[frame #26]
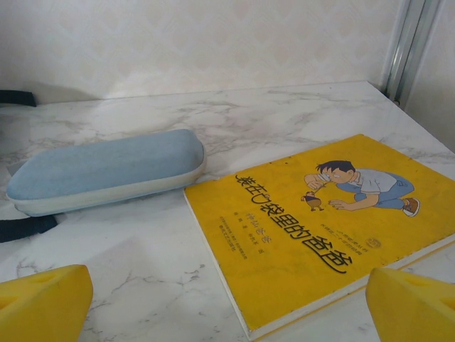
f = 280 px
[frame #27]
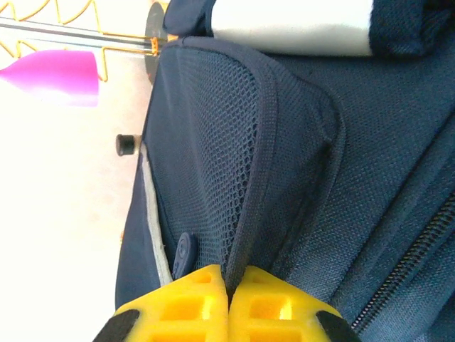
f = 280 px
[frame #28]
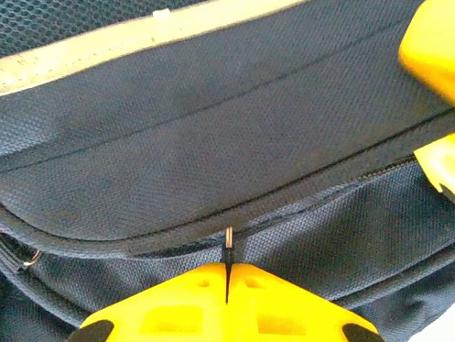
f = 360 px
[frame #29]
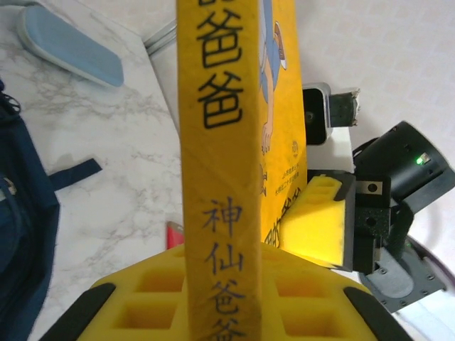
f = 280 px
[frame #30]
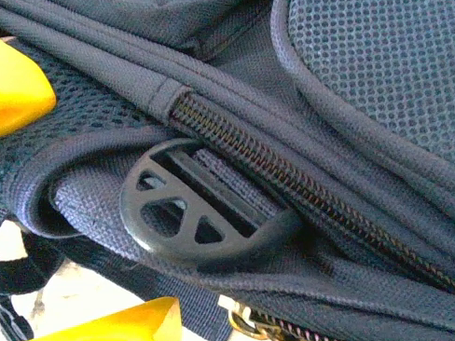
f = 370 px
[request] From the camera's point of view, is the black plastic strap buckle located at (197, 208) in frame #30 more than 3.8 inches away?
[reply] no
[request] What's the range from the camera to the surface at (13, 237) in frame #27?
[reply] 21.2 inches
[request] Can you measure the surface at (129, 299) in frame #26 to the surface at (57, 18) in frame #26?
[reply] 16.4 inches
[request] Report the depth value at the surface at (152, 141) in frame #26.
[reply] 10.6 inches
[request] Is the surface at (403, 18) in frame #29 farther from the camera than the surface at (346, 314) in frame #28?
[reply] yes
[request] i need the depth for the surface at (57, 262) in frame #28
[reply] 3.9 inches
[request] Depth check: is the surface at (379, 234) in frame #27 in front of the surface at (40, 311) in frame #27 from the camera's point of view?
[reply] yes
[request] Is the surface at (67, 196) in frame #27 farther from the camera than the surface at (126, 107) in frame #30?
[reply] yes
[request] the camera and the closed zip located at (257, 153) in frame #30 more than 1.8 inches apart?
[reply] yes
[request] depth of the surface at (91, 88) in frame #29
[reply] 19.7 inches
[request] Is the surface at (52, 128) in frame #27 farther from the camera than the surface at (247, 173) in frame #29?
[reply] yes
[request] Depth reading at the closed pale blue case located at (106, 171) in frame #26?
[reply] 9.4 inches
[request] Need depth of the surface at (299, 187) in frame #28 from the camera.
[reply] 3.2 inches
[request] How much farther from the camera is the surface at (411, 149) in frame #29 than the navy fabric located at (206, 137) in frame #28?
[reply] 6.2 inches
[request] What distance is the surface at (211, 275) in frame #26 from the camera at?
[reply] 7.9 inches
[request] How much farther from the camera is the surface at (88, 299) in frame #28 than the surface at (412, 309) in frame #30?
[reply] 1.5 inches
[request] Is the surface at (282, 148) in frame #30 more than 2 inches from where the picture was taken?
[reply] yes
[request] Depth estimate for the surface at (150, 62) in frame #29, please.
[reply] 28.8 inches
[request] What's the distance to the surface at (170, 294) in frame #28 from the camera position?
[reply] 2.9 inches
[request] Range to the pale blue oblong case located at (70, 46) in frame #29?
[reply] 17.2 inches
